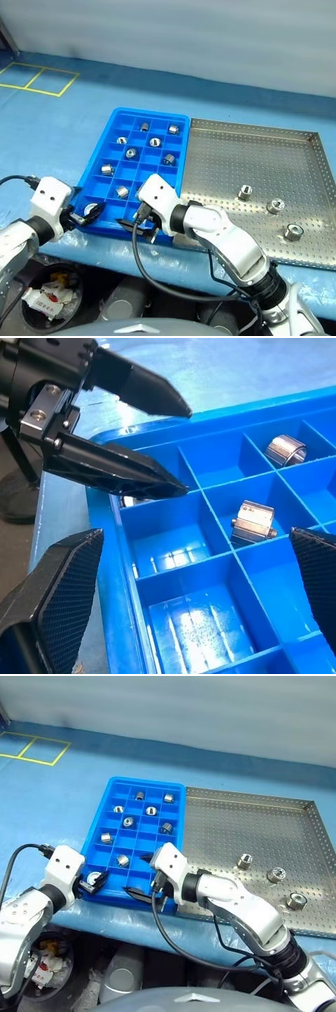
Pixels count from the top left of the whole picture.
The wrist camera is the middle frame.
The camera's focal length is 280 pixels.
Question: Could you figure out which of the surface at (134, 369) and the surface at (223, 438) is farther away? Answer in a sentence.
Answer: The surface at (223, 438) is the farther one.

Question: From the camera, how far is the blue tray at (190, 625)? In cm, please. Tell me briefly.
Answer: Depth: 17.0 centimeters.

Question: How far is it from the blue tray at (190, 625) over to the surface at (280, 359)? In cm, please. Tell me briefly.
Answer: 45.9 centimeters

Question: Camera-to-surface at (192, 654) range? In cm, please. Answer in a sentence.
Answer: Its depth is about 16.0 centimeters.

